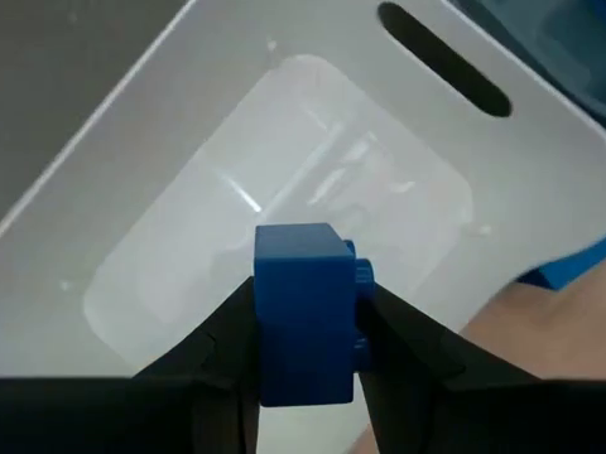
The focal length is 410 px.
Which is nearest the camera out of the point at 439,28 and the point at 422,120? point at 439,28
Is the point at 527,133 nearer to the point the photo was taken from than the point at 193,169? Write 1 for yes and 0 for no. 1
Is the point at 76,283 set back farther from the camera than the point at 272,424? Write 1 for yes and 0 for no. 0
